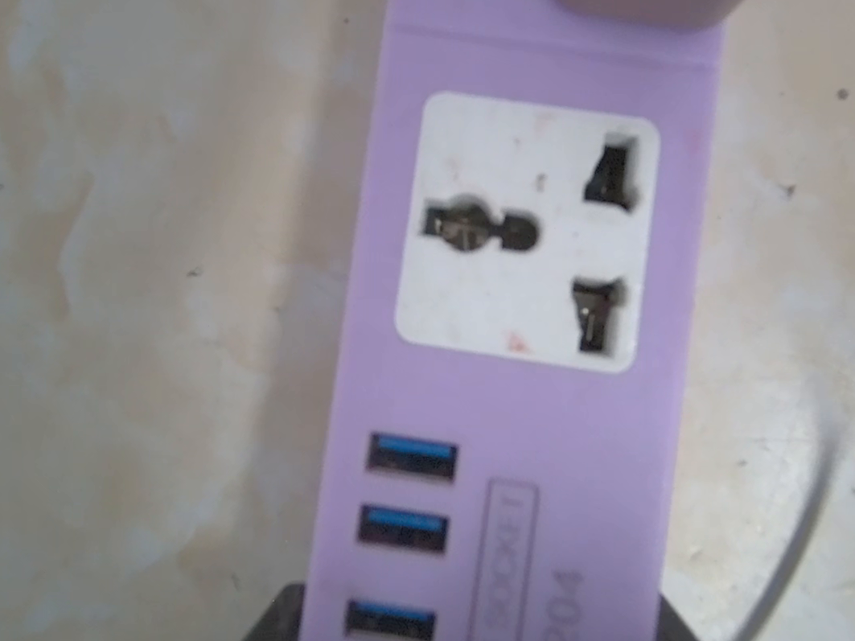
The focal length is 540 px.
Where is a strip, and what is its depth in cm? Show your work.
Position in the image: (531, 417)
Edge pixels: (352, 253), (693, 297)
Size in the image = sqrt((693 - 352)**2 + (297 - 253)**2) = 344 px
Actual size ~ 4.4 cm
Distance from the camera = focal length * actual size / size in the image = 540 * 4.4 / 344 = 6.9 cm
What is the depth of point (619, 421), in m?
0.069
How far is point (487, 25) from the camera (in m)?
0.071
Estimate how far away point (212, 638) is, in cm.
9.5
